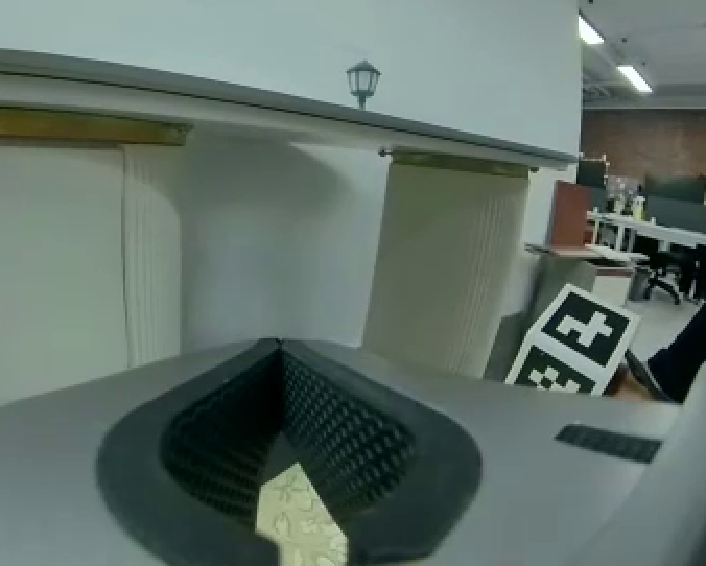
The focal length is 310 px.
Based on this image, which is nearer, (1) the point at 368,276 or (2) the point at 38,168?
(2) the point at 38,168

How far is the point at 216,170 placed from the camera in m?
0.66

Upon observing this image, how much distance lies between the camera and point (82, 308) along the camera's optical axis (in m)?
0.22

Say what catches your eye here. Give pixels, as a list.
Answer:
- seat (306,546)

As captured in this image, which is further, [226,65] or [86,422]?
[226,65]

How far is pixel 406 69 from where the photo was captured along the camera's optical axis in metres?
0.80

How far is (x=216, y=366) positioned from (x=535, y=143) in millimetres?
1549

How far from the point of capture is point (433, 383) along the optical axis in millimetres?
95

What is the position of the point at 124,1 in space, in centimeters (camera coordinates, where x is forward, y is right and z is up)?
(38.5, -49.4, 60.1)

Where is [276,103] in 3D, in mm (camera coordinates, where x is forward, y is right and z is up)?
(200, -53, 130)

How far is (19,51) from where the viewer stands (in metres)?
0.07

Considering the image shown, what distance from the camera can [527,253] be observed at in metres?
1.45

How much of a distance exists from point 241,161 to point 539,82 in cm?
132.9

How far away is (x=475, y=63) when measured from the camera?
0.92 metres

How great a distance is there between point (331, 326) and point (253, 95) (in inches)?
34.42

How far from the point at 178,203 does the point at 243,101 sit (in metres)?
0.20

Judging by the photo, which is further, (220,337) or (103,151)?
(220,337)

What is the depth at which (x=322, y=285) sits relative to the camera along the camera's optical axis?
93.9cm
